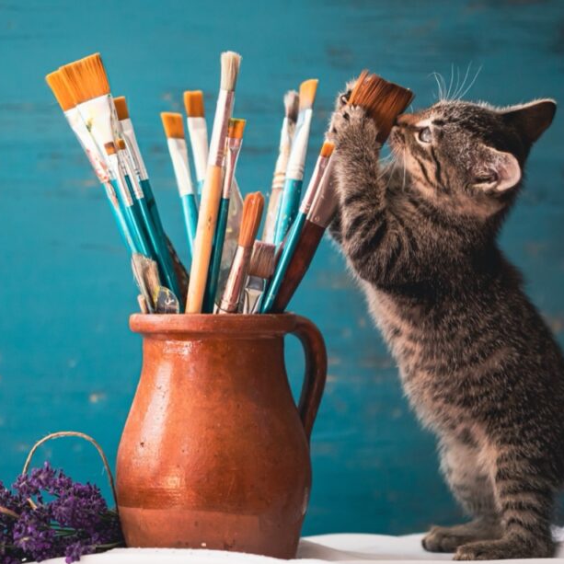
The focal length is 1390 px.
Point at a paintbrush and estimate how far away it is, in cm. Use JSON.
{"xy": [212, 184], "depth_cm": 87.9}
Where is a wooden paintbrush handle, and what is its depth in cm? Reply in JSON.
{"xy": [204, 239], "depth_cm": 88.1}
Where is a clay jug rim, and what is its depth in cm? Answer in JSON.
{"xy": [213, 323], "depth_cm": 86.3}
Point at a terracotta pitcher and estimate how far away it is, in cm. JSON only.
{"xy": [219, 434], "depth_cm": 85.8}
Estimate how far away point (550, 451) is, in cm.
102.2
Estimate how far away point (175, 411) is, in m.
0.870
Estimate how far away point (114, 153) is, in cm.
89.2
